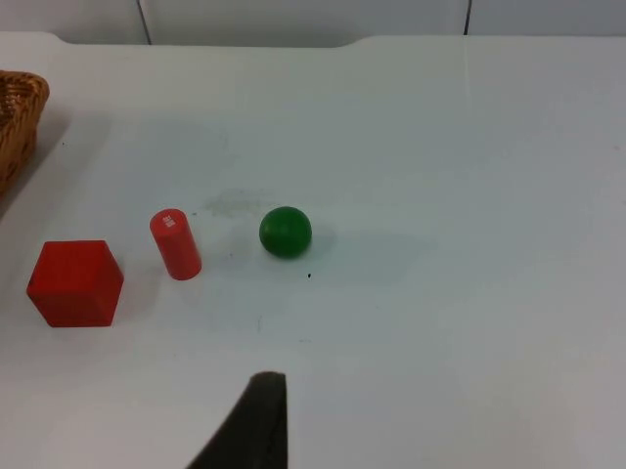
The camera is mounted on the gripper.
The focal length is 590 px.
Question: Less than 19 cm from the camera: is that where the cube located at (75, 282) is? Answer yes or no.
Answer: No.

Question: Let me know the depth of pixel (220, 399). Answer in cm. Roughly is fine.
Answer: 43 cm.

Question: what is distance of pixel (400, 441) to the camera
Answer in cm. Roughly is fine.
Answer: 41 cm.

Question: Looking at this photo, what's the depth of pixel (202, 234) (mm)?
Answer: 541 mm.

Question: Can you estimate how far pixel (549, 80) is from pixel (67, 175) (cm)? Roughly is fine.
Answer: 52 cm.

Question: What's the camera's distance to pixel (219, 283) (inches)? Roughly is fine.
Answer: 20 in.

